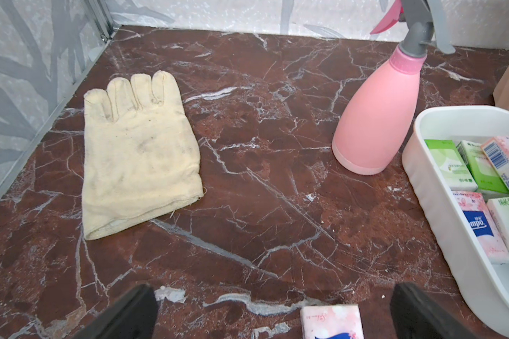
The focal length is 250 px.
Sweeping the pink packet at (470, 200) farther from the beige glove: fingers go on which side of the pink packet at (470, 200), right or left, in the camera view? Format: JSON
=> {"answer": "left"}
To push the beige glove off the farther of the photo's left and right edges, which side of it do I poke, right or left? Format: JSON
=> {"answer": "left"}
If the camera image is displayed rotated a half-turn, which side, left or right, would the pink spray bottle at (376, 118) be on relative to the pink packet at (470, 200)? Format: JSON
=> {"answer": "right"}
